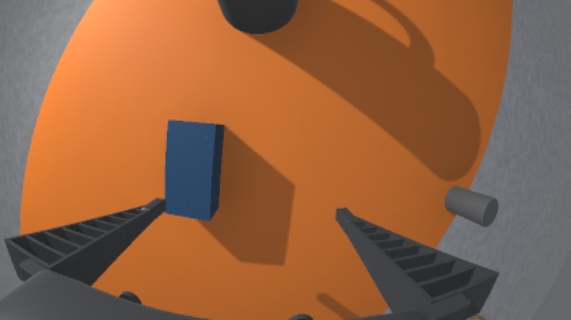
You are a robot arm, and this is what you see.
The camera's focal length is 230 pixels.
The point at (335, 4) — left of the gripper or not?
nope
In your own frame, how far and which ways do you need to move to touch the cylinder, in millimetres?
right: 204, down: 20, forward: 17
Please estimate how far the block lies ahead of the gripper tips along its pointing axis. (in millimetres) Number only.
31
How far from the camera would you say the point at (391, 138) is, in millimetres? Number only.
195
how far is the point at (335, 4) in front of gripper along the direction its pointing
(in millimetres) Number only.
67
